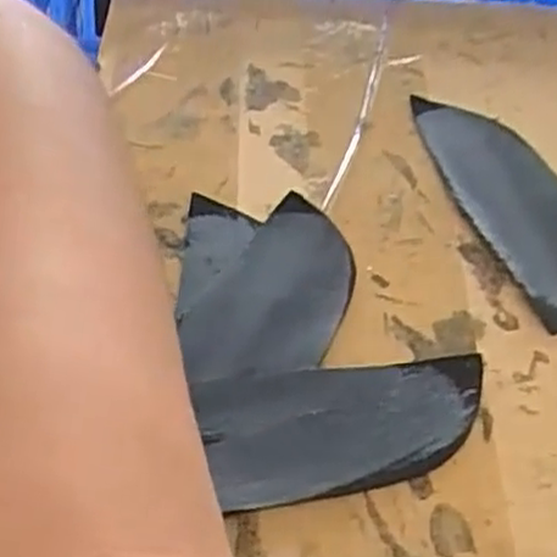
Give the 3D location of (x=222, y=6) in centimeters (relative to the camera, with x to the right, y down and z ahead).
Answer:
(-3.0, -14.7, 46.7)

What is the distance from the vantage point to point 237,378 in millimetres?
273

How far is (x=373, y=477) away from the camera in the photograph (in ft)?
0.836

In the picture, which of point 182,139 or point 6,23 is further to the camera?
point 182,139

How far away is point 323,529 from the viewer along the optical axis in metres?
0.241

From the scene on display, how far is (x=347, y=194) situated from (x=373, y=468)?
0.132 meters

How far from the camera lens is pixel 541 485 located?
25.9 centimetres

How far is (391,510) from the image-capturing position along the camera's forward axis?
0.248 metres

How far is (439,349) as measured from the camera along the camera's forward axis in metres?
0.296

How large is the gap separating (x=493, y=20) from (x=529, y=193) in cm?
15.7

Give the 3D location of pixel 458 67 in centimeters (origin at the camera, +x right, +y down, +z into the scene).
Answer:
(8.8, -10.3, 42.6)

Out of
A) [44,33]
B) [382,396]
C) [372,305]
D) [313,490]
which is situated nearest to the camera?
[44,33]

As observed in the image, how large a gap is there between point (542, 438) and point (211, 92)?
218 millimetres

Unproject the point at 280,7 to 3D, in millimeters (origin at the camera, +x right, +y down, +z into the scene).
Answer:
(1, -148, 476)

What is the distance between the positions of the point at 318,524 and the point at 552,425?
8.7 centimetres

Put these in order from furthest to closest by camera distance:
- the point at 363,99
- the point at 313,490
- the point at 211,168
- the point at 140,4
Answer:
1. the point at 140,4
2. the point at 363,99
3. the point at 211,168
4. the point at 313,490

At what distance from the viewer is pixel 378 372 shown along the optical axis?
28.4cm

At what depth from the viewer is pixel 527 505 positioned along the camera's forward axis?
25.4 cm

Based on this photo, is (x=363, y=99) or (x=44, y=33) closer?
(x=44, y=33)

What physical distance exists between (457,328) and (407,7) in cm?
24.7

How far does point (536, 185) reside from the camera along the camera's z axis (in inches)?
14.40

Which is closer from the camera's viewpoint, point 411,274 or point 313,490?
point 313,490

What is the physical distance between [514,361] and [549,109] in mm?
166
